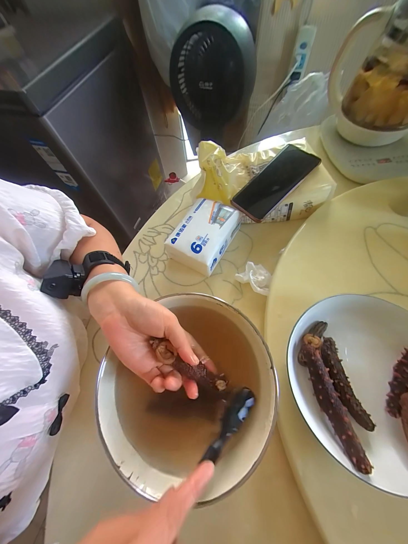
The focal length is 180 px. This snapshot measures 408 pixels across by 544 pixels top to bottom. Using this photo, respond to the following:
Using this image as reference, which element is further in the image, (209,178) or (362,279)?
(209,178)

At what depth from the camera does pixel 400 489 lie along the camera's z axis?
166 millimetres

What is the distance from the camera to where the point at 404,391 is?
8.07 inches

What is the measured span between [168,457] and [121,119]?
1.300m

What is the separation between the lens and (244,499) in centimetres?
22.5

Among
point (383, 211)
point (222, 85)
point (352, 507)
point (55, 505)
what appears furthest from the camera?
point (222, 85)

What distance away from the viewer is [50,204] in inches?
10.34

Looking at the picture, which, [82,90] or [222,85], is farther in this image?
[82,90]

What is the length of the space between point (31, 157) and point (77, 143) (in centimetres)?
72.2

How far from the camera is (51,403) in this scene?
208mm

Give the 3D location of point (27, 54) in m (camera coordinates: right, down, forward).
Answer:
(-0.815, -1.003, 0.847)

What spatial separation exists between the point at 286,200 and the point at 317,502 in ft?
1.303

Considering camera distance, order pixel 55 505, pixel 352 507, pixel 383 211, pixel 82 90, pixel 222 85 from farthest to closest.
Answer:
pixel 82 90, pixel 222 85, pixel 383 211, pixel 55 505, pixel 352 507

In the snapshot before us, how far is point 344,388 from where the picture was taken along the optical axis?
0.679 feet

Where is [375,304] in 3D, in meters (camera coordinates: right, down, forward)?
(0.220, 0.041, 0.235)

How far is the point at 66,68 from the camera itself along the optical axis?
2.839 ft

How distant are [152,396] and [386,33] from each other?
2.386 ft

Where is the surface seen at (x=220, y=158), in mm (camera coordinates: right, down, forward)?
(31, -218, 353)

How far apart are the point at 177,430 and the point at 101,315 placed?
173mm

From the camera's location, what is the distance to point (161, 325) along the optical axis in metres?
0.206

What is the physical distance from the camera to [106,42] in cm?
73.1

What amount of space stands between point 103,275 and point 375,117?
586 millimetres

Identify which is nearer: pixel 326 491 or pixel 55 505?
pixel 326 491
